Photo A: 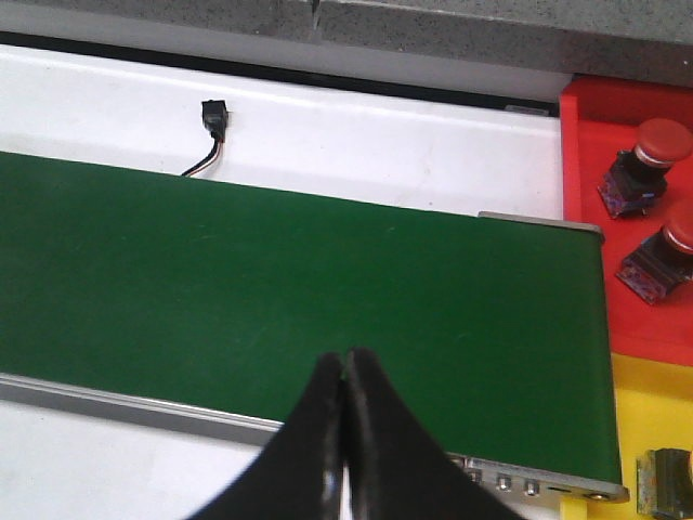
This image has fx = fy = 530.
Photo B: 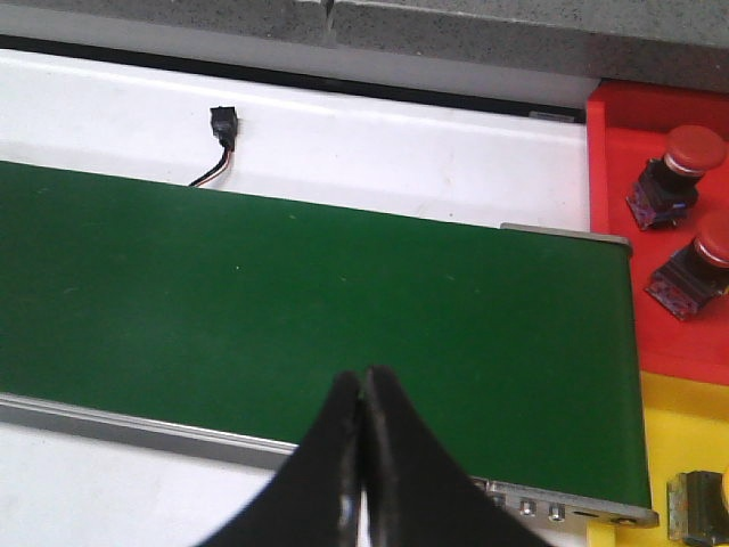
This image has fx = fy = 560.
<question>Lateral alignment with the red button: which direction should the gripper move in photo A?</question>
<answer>right</answer>
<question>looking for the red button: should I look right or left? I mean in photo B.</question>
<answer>right</answer>
